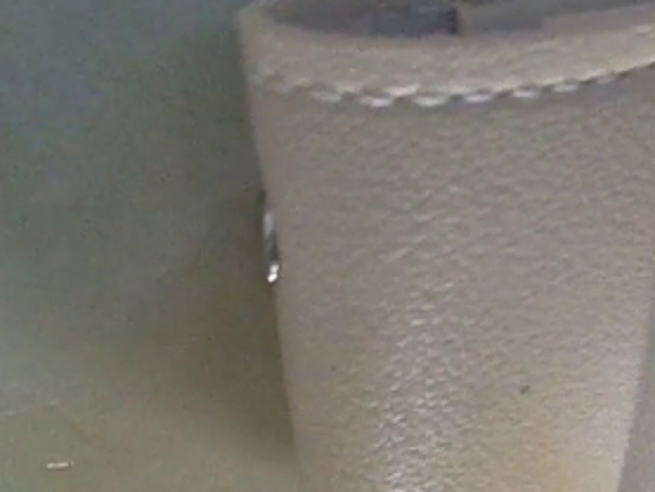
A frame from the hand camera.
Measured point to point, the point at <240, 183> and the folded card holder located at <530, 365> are 2.7 cm apart.
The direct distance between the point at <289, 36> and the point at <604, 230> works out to 2.7 cm.
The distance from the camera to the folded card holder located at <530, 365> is 7.0 cm.
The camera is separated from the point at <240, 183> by 7.5 cm.
